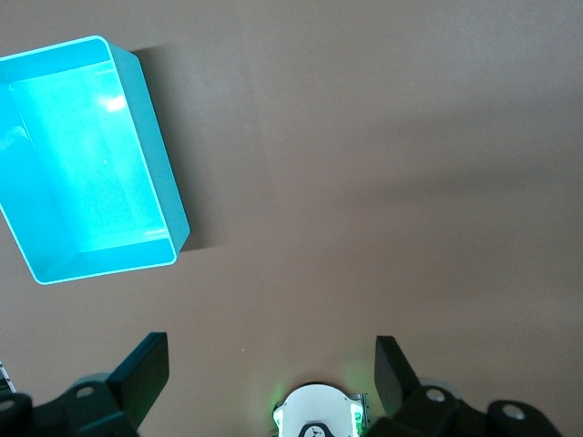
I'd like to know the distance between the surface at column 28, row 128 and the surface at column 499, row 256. ~0.833 meters
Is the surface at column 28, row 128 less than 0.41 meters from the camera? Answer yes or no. no
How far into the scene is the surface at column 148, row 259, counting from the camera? ~0.568 meters
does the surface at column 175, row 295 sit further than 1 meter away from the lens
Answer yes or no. no
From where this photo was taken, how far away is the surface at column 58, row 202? ~0.620 meters
